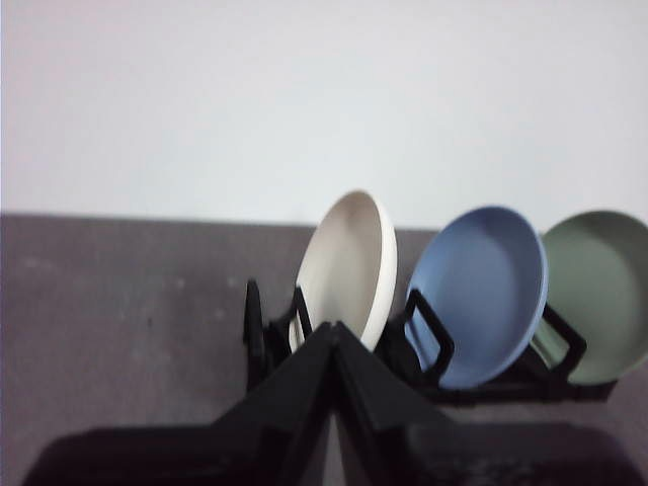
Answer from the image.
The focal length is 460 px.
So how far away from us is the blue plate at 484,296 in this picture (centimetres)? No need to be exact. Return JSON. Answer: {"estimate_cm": 49}
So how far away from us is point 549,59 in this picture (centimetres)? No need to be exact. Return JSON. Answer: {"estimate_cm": 76}
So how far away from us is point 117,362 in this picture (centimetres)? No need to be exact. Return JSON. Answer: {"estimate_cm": 45}
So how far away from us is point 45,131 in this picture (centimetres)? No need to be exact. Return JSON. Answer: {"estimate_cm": 65}
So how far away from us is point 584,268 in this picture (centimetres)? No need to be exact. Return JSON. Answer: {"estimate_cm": 55}
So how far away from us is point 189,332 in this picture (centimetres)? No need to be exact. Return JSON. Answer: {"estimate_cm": 51}
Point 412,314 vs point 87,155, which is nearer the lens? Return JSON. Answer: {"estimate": "point 412,314"}
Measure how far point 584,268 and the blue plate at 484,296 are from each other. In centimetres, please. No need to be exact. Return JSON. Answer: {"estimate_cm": 15}
